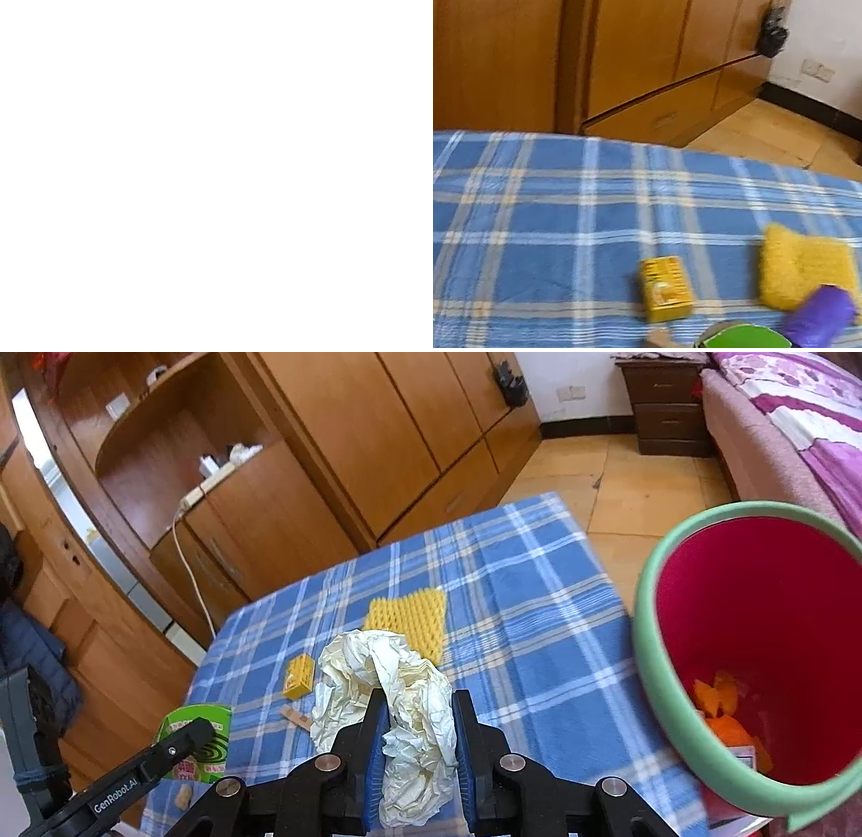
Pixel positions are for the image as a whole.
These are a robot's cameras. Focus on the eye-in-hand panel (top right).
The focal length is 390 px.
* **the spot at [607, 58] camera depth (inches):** 34
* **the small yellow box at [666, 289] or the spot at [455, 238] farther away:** spot at [455, 238]
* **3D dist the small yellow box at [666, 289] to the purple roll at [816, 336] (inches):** 4
